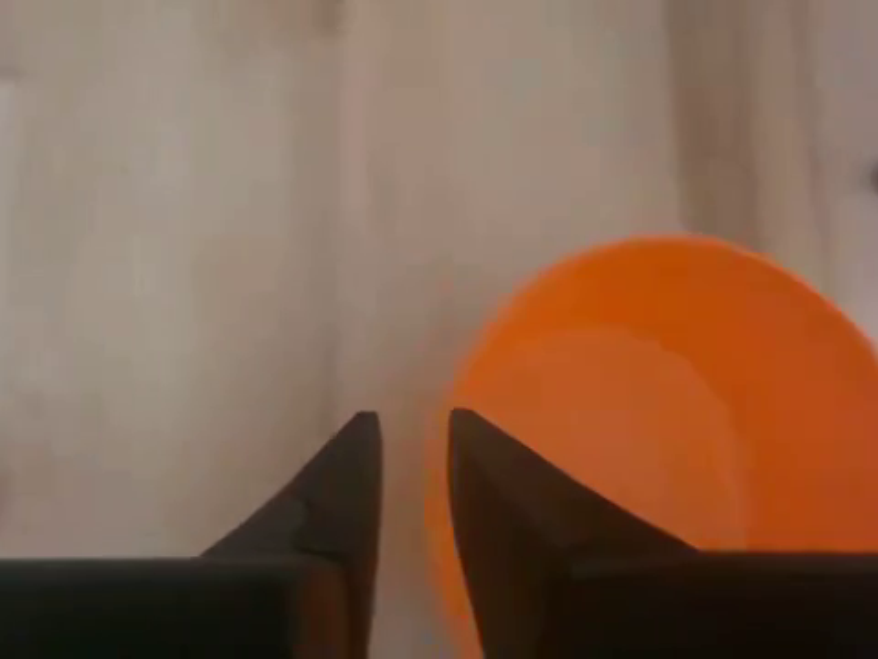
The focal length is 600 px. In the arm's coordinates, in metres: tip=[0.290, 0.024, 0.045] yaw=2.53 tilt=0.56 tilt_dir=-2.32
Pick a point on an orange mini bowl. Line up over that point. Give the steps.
Orange mini bowl: at (679, 440)
Going straight down, the gripper lands at: (384, 441)
Error right in the picture ≈ 0.083 m
Error up in the picture ≈ 0.000 m
Picture right, in the arm's axes = (cos(yaw), sin(yaw)) = (cos(2.53), sin(2.53)) = (-0.819, 0.574)
Picture up, in the arm's axes = (-sin(yaw), cos(yaw)) = (-0.574, -0.819)
Move = error right * picture right + error up * picture up = 0.083 * (-0.819, 0.574) + 0.000 * (-0.574, -0.819) = (-0.068, 0.048) m
Target = tip + move = (0.290, 0.024) + (-0.068, 0.048) = (0.222, 0.072) m
Distance to move = sqrt((-0.068)^2 + 0.048^2) = 0.083 m
Lined up to begin with (within 0.02 m)? 0.083 >= 0.02, so no
